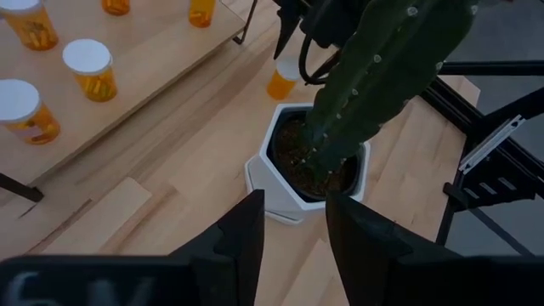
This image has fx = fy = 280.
<question>Would a rightward swipe starting at the white cap located at column 86, row 53, as seen by the camera, head toward the cactus?</question>
<answer>yes</answer>
<question>If a robot that mixes up left and right were told to grab the one on the right in this view, which of the cactus or the white cap located at column 86, row 53 would it grab?</question>
<answer>the white cap</answer>
